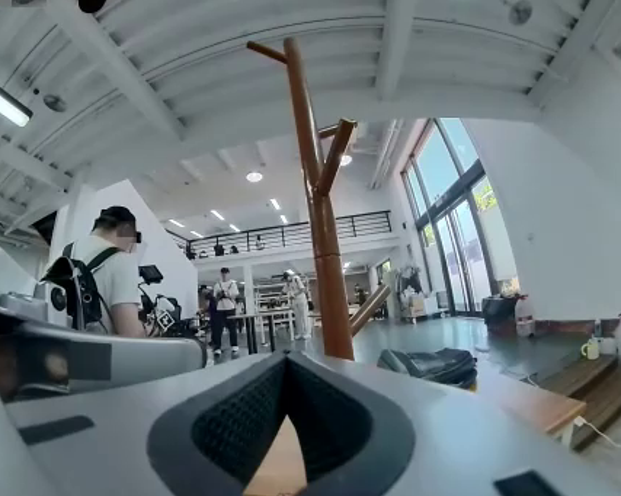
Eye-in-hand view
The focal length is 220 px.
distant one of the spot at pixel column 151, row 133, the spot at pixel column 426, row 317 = spot at pixel column 426, row 317
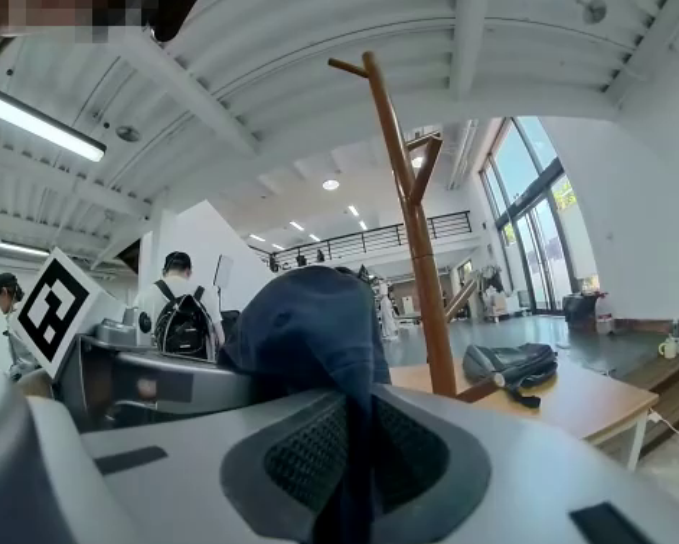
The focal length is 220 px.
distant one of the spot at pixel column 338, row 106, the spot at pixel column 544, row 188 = spot at pixel column 544, row 188
